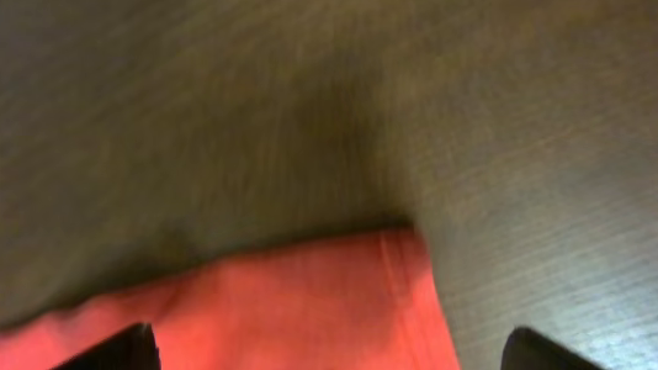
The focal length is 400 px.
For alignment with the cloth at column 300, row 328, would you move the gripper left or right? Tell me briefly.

Left, as far as I can tell.

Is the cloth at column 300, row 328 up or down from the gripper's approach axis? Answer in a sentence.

You'd move down.

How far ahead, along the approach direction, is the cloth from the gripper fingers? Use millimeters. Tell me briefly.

Approx. 36mm.

